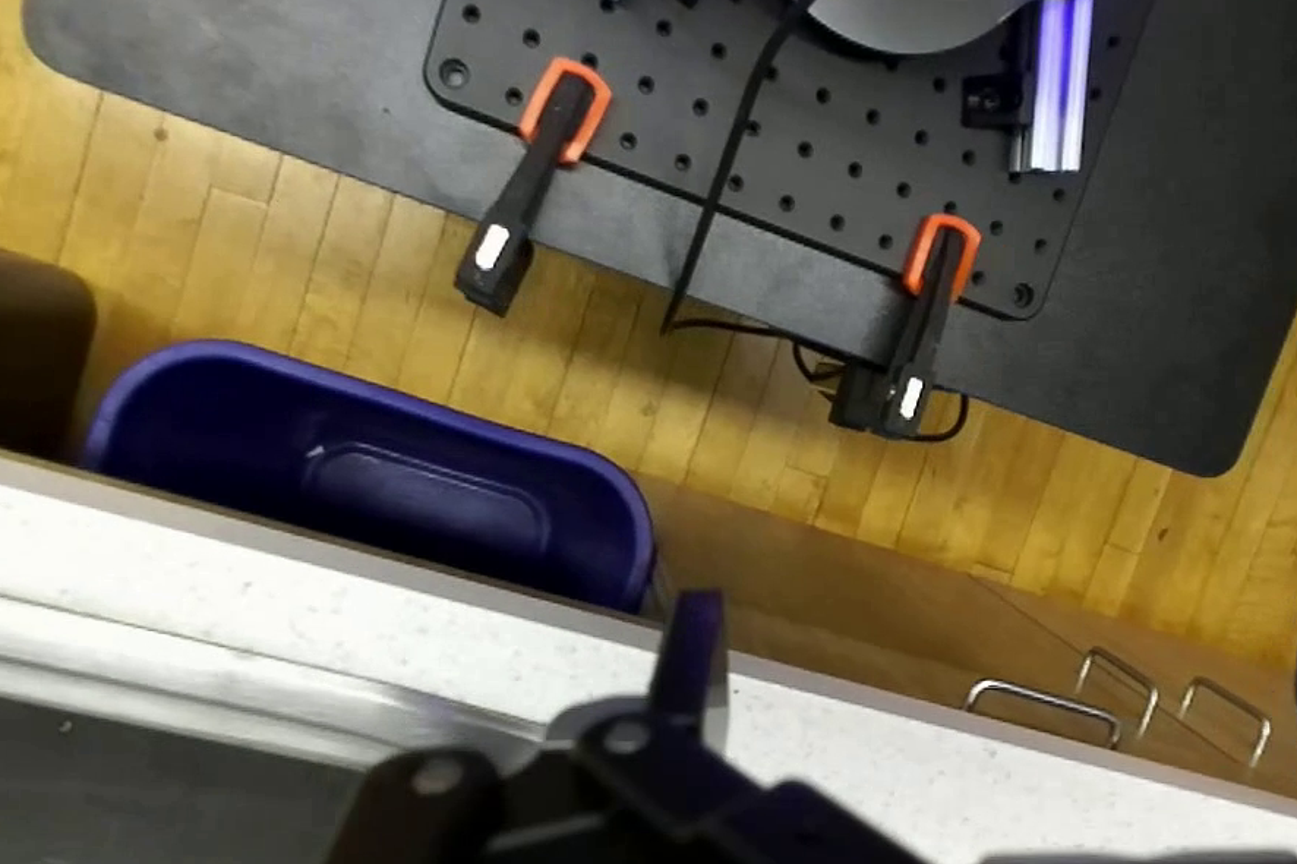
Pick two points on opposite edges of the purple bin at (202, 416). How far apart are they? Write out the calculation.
Actual size ≈ 37.0 cm
Edge pixels: (107, 391), (653, 538)
Size in the image = √((653 - 107)² + (538 - 391)²) = 565 px
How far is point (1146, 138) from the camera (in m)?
0.53
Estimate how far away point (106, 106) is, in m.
1.06
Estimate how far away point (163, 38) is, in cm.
42.1
